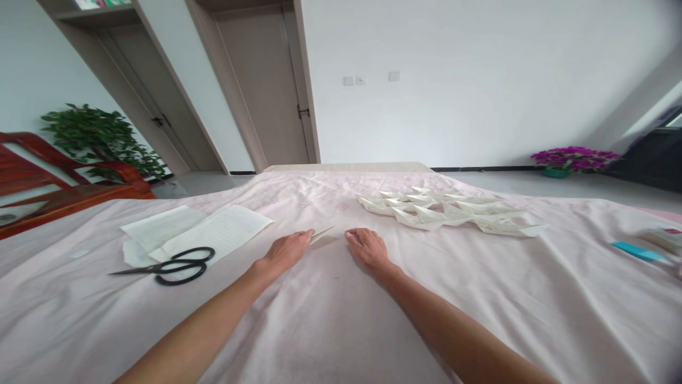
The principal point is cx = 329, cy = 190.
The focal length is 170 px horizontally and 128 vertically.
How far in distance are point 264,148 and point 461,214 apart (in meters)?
2.297

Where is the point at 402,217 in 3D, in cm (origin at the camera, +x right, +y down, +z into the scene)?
(21.2, 10.6, 48.6)

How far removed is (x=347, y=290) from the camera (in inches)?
12.74

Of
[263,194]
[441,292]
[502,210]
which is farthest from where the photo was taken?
[263,194]

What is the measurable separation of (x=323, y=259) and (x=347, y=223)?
16.6 centimetres

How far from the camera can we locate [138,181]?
1.571 metres

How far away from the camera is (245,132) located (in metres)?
1.903

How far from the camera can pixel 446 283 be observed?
32.8 centimetres

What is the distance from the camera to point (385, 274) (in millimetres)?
307

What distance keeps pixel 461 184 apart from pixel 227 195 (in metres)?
1.073

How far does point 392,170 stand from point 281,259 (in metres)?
0.815

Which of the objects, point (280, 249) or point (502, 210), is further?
point (502, 210)

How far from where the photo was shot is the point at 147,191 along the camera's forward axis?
5.509 feet

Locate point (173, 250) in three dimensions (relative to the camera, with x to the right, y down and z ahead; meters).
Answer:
(-0.432, 0.221, 0.458)

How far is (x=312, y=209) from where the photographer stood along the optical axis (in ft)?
1.966

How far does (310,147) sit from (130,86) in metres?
2.071

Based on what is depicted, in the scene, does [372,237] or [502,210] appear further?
[502,210]

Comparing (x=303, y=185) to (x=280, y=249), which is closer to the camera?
(x=280, y=249)

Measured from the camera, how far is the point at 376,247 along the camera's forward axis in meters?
0.363

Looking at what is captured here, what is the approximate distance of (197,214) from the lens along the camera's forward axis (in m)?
0.613

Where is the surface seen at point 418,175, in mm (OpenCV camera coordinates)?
(459, -95, 858)

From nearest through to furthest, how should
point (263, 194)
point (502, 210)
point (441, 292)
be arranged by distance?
point (441, 292), point (502, 210), point (263, 194)

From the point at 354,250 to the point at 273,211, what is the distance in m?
0.359
